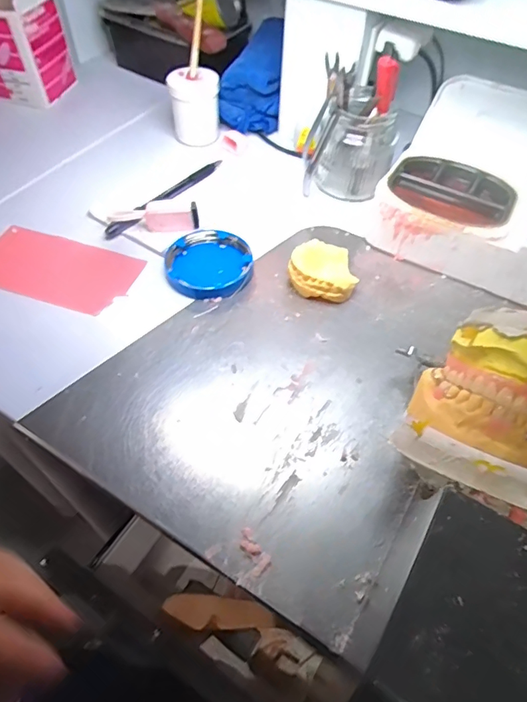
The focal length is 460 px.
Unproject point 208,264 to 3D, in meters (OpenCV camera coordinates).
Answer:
(-0.051, -0.080, 0.426)

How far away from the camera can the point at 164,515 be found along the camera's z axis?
293 millimetres

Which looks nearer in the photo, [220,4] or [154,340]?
[154,340]

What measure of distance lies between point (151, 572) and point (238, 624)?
0.324 feet

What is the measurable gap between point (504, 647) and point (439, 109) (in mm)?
498

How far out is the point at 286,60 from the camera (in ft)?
1.660

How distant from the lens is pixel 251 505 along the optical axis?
297 millimetres

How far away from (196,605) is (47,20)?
66.5cm

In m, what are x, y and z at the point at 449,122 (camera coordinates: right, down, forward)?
(0.199, -0.244, 0.492)

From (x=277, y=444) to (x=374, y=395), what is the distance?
0.084 meters

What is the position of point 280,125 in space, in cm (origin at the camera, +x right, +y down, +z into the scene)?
(2.1, -27.6, 56.3)

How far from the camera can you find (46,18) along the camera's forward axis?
1.821 ft

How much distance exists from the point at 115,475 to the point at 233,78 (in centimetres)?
46.8

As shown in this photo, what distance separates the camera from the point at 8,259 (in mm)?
442

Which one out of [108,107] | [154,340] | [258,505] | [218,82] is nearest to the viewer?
[258,505]

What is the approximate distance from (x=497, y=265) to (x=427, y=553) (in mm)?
282

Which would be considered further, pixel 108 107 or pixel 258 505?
pixel 108 107

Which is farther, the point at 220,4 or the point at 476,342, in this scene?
the point at 220,4

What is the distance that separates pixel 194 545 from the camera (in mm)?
284

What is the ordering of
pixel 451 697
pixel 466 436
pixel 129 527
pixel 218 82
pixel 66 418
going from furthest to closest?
1. pixel 218 82
2. pixel 129 527
3. pixel 66 418
4. pixel 466 436
5. pixel 451 697

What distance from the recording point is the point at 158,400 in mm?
342

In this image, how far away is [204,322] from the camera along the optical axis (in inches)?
15.22

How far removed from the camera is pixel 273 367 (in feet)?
1.180
